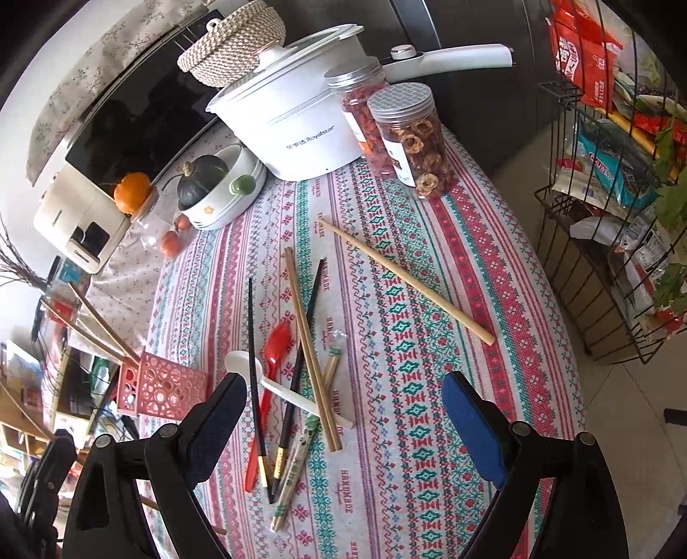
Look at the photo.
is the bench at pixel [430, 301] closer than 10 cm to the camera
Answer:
nope
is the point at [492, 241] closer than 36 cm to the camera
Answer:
yep
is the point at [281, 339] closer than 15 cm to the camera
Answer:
nope
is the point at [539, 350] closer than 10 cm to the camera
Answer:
nope
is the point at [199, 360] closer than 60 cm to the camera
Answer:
yep
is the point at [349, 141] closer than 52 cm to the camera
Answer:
yep
